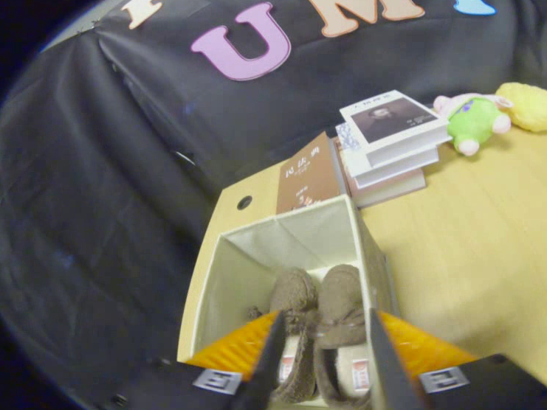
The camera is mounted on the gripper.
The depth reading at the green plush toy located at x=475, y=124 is 0.316 metres.
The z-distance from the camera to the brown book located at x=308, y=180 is 0.496 metres.
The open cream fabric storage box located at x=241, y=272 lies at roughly 0.328 metres from the camera.
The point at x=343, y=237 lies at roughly 0.298 metres from the camera.
